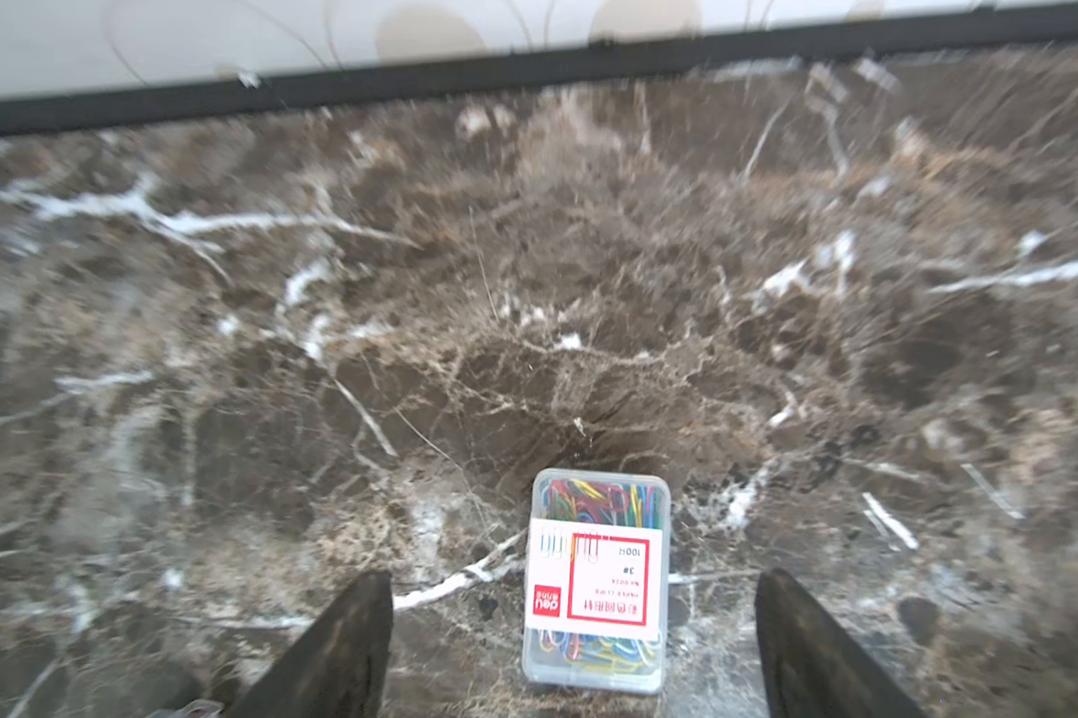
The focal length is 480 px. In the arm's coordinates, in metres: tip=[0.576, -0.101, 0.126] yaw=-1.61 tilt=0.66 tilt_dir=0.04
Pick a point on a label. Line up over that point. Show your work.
Label: pixel (593, 569)
Where the gripper would land: (586, 520)
Offset right in the picture: about 0.002 m
Offset up in the picture: about -0.016 m
Picture right, in the arm's axes = (cos(yaw), sin(yaw)) = (cos(-1.61), sin(-1.61)) = (-0.039, -0.999)
Picture up, in the arm's axes = (-sin(yaw), cos(yaw)) = (0.999, -0.039)
Move = offset right * picture right + offset up * picture up = 0.002 * (-0.039, -0.999) + (-0.016) * (0.999, -0.039) = (-0.016, -0.001) m
Target = tip + move = (0.576, -0.101) + (-0.016, -0.001) = (0.560, -0.102) m
Length of the move = sqrt((-0.016)^2 + (-0.001)^2) = 0.016 m
Lined up already (within 0.02 m)? 0.016 < 0.02, so yes
